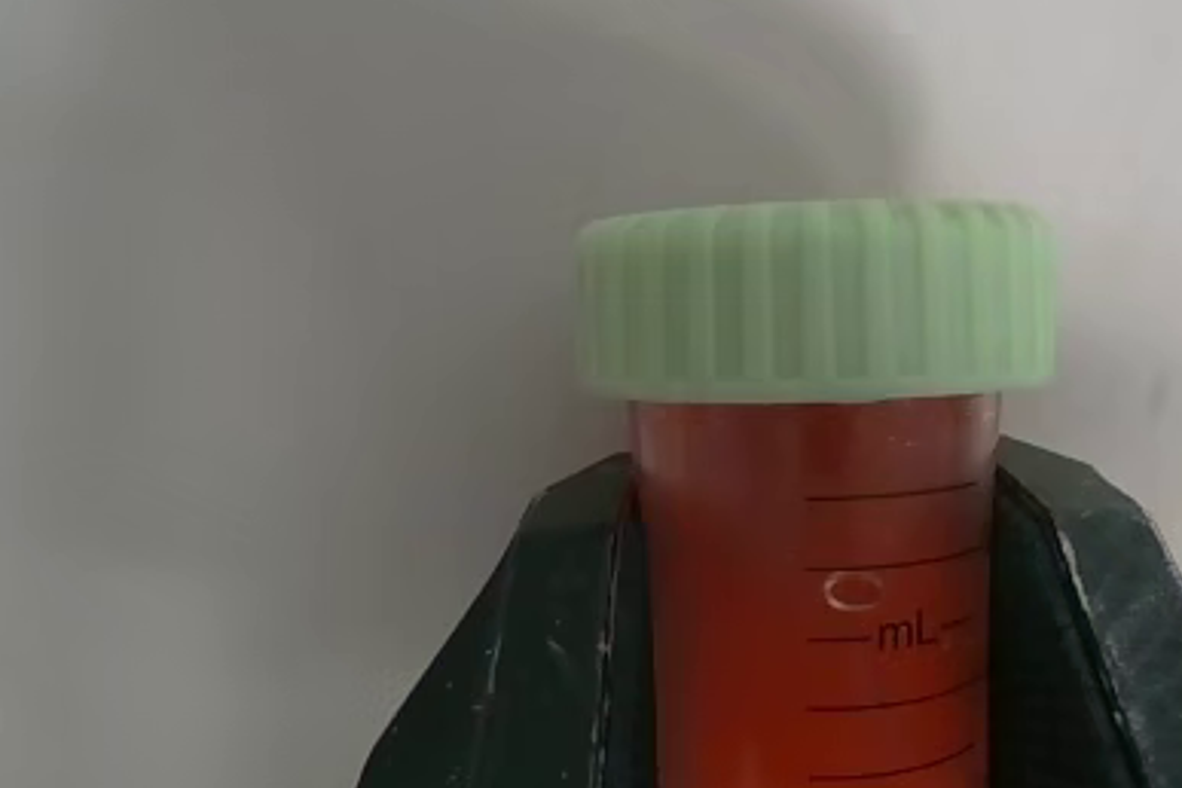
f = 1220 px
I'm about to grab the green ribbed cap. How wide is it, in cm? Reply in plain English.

Looks like 1.3 cm.

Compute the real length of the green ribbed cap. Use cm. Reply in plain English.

3.2 cm or so.

